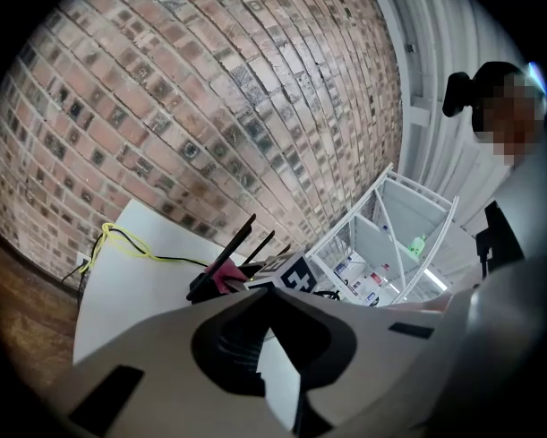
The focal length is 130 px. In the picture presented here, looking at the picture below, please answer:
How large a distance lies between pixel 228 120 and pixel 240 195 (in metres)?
0.249

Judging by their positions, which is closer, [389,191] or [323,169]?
[323,169]

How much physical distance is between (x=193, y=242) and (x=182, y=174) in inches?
8.88

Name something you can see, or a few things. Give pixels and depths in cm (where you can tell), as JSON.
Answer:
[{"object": "cloth", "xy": [225, 276], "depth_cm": 27.9}, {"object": "router", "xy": [206, 284]}]

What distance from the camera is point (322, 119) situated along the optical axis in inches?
18.00

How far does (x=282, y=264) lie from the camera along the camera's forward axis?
0.604 ft

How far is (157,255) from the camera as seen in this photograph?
0.827ft

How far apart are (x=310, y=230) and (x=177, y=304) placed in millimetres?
770

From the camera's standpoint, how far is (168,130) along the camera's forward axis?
258 mm

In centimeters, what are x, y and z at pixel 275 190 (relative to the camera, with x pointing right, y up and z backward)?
(0.7, 11.7, -54.0)

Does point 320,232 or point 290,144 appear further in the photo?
point 320,232

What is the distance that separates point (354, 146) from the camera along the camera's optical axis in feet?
2.069

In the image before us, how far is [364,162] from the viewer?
2.502ft

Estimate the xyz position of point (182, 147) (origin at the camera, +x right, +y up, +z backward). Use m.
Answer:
(-0.248, 0.196, -0.300)

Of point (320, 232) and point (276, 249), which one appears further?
point (320, 232)

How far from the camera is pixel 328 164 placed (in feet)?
1.988

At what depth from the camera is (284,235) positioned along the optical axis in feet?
2.405

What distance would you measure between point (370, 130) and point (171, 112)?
0.961m
